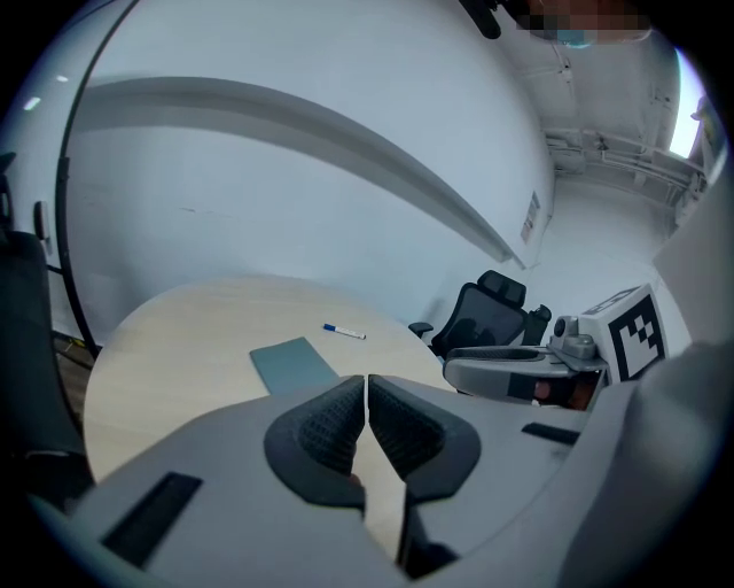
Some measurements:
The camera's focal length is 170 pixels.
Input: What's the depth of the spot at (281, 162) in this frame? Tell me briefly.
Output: Close to 23.4 inches.
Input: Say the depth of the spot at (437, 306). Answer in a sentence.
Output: The camera is 60.9 inches from the spot at (437, 306).
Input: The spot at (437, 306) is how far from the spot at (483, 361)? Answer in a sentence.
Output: My estimate is 59.9 inches.
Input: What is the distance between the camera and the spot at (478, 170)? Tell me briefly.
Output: Maybe 34.2 inches.
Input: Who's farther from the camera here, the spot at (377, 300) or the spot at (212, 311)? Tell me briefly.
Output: The spot at (377, 300), by depth.
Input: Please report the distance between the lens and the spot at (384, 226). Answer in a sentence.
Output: Its depth is about 37.6 inches.
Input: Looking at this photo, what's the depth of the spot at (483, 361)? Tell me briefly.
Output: Depth: 5.1 inches.
